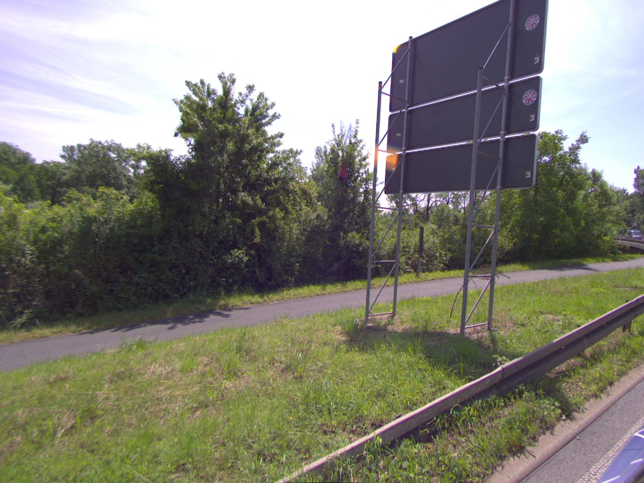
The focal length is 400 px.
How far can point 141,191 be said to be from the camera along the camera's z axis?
10497 mm

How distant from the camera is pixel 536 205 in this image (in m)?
20.8

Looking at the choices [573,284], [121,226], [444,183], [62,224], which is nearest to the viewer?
[444,183]

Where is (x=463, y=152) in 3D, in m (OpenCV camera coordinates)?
(2.38, -1.44, 6.69)

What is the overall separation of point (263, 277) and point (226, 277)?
3.66ft

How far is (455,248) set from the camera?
59.3 ft

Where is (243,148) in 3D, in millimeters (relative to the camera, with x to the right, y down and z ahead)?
(-2530, -2891, 12855)

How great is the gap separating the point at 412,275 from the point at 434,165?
26.8 ft

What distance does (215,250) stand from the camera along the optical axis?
12080 millimetres

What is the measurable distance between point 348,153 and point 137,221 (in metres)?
7.88

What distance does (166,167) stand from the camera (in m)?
10.9

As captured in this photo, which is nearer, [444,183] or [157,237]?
[444,183]

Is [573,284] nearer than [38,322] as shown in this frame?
No

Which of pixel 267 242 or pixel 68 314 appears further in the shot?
pixel 267 242

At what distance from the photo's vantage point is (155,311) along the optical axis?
9862mm

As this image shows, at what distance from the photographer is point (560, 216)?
21.0 meters

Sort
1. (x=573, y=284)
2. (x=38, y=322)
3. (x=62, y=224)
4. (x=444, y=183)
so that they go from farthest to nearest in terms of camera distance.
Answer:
(x=573, y=284) → (x=62, y=224) → (x=38, y=322) → (x=444, y=183)

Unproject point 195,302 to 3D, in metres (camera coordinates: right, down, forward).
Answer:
(-3.37, 1.54, 10.65)

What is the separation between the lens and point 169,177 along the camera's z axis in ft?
36.2

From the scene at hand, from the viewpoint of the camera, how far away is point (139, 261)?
35.9 ft

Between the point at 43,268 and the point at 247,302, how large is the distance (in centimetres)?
489

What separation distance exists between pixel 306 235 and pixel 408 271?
17.5ft

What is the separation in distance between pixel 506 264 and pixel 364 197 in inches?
304
